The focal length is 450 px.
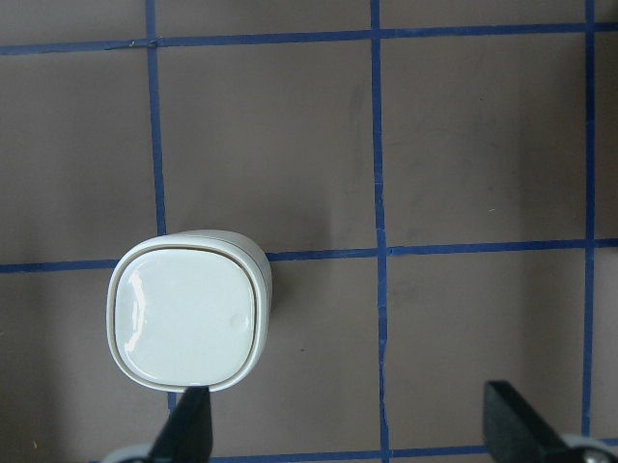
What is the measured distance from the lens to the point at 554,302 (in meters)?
0.51

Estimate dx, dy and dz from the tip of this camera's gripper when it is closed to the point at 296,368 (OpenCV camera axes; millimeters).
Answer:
(-31, 100, 349)

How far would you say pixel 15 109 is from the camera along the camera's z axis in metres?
0.48

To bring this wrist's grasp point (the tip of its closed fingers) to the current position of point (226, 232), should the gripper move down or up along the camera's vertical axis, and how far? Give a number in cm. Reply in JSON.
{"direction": "up", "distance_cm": 5.5}

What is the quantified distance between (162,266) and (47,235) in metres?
0.22

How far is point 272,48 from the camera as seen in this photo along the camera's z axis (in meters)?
0.48

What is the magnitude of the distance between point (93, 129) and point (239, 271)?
0.839ft

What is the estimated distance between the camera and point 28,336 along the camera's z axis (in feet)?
1.64

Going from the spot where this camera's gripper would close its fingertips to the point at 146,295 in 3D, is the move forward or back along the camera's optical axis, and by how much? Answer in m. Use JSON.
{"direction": "forward", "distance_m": 0.203}

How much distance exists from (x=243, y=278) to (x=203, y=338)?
6.1 cm

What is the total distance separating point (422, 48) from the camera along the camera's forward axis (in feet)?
1.57

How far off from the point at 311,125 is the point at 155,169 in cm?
17.5

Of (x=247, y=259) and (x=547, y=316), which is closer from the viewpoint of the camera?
(x=247, y=259)

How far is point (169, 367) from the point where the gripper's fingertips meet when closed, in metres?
0.26

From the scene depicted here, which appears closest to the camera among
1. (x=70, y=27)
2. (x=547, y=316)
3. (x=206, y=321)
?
(x=206, y=321)

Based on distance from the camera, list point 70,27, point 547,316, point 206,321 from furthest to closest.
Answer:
point 547,316 → point 70,27 → point 206,321

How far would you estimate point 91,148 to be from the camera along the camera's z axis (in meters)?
0.48

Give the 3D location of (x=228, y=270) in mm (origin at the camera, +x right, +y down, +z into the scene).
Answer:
(-70, 34, 362)

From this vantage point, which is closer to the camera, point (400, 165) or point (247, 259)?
point (247, 259)

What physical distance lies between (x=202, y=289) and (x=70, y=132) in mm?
257

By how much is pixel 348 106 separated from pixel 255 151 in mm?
112

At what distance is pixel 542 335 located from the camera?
50.9 cm

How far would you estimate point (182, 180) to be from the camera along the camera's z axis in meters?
0.49

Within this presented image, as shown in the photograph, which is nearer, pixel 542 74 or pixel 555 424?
pixel 542 74

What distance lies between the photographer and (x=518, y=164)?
49.1 cm

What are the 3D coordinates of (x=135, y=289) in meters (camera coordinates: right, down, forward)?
(-0.145, 0.050, 0.362)

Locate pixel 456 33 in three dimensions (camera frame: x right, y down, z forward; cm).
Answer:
(15.1, -21.0, 47.7)
